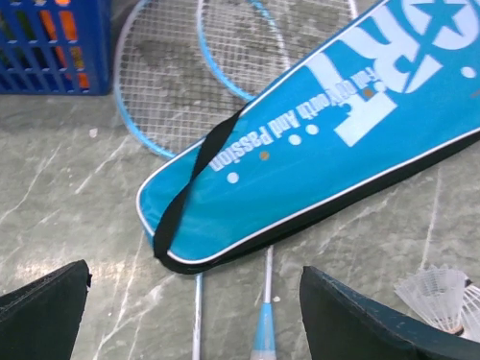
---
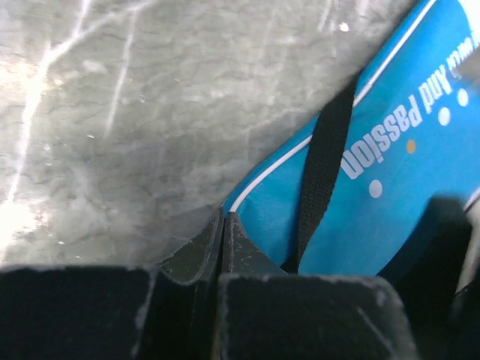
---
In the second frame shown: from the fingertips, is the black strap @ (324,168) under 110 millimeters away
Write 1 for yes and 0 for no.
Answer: 1
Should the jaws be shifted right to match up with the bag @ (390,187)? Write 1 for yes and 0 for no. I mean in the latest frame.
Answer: 1
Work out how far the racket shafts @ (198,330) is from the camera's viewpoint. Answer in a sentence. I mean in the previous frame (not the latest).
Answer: The racket shafts @ (198,330) have a depth from the camera of 358 millimeters.
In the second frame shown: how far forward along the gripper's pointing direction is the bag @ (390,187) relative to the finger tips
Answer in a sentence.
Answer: The forward offset of the bag @ (390,187) from the gripper's fingertips along the gripper's axis is 41 millimeters.
